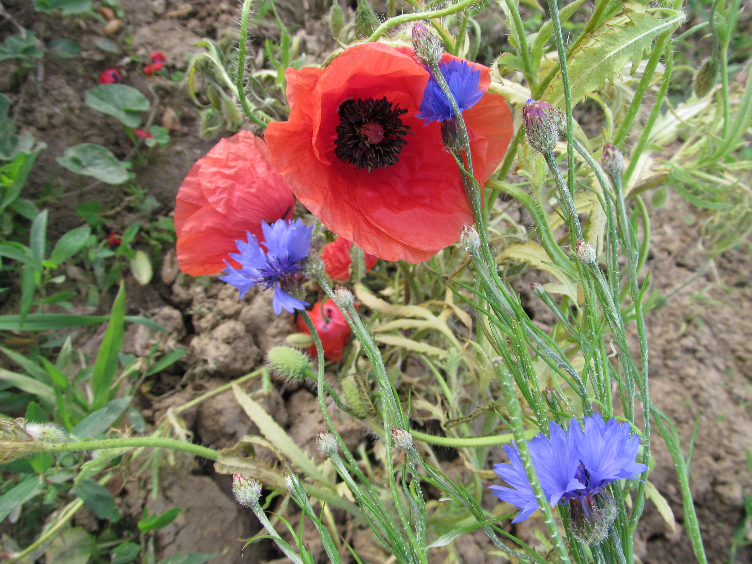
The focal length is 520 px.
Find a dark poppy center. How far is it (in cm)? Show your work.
Location: (370, 133)
Endpoints: (357, 168), (384, 96)
Size in the image = √((384 - 357)² + (168 - 96)²) = 77 px
Physical size ≈ 2.7 cm
Depth = focal length · physical size / size in the image = 520 · 2.7 / 77 = 18.2 cm
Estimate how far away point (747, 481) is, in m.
0.245
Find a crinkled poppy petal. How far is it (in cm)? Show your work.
Location: (227, 201)
Endpoints: (182, 269), (265, 144)
Size in the image = √((265 - 182)² + (269 - 144)²) = 150 px
Physical size ≈ 5.4 cm
Depth = focal length · physical size / size in the image = 520 · 5.4 / 150 = 18.7 cm
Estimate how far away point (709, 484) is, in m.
0.245
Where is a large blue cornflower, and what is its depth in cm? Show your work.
Location: (571, 466)
Endpoints: (496, 493), (639, 441)
Size in the image = √((639 - 496)² + (493 - 441)²) = 152 px
Physical size ≈ 3.4 cm
Depth = focal length · physical size / size in the image = 520 · 3.4 / 152 = 11.6 cm
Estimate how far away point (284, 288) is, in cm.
15.9
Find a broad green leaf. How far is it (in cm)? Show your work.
Location: (108, 350)
Endpoints: (96, 407), (123, 284)
Size in the image = √((123 - 96)² + (407 - 284)²) = 126 px
Physical size ≈ 5.1 cm
Depth = focal length · physical size / size in the image = 520 · 5.1 / 126 = 21.0 cm
